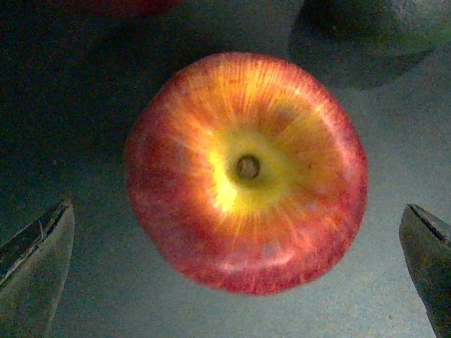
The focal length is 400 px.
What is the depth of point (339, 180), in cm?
10.8
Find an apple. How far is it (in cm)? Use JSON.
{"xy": [246, 165], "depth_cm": 11.1}
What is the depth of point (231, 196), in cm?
10.8
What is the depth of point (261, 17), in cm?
17.6
